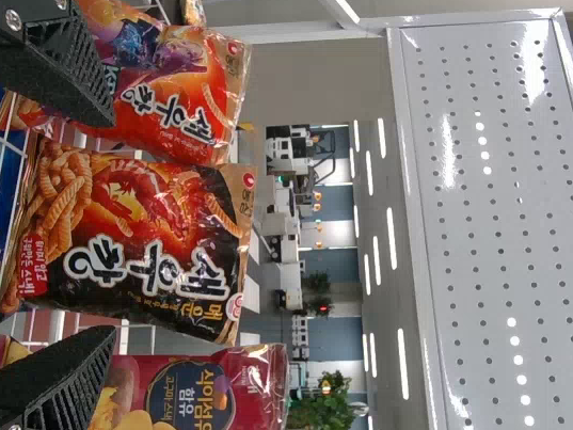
Operator: Tell me the distance from the viewpoint to the white perforated panel at (x=510, y=249).
Robot: 38.0 cm
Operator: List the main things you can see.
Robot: I can see snack bags, a wire rack, black gripper fingers, a white perforated panel, strip lights, plants and equipment in the background.
Operator: Give me the range from the camera to point (x=457, y=228).
Robot: 38.8 cm
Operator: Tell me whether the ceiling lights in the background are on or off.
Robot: The ceiling lights are on.
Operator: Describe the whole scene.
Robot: Colorful snack bags with Korean writing sit on a wire rack beside a pale panel full of small holes, with black gripper fingers at the edge of the view. Behind them is a large indoor room with lit strip lights, equipment and green plants. The picture appears turned on its side.
Operator: Check which of point (x=252, y=34) and the black bag at (x=138, y=260) is farther from the camera.
Robot: point (x=252, y=34)
